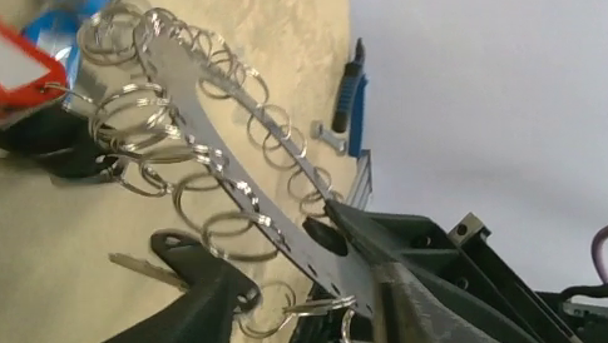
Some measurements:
Find the difference in distance from the camera, point (x=364, y=203) versus point (x=173, y=215).
=> About 516 millimetres.
Estimate the distance between the camera and point (x=273, y=26).
=> About 433 millimetres.
Tell me the distance from the viewpoint to point (x=454, y=145).
=> About 785 millimetres.
distance from camera to point (x=564, y=152)?
=> About 737 millimetres.
Report the point-to-point distance between point (x=454, y=145) and point (x=488, y=193).
=> About 94 millimetres.
In the actual world, point (x=273, y=26) is how far from point (x=566, y=183)?
=> About 536 millimetres.
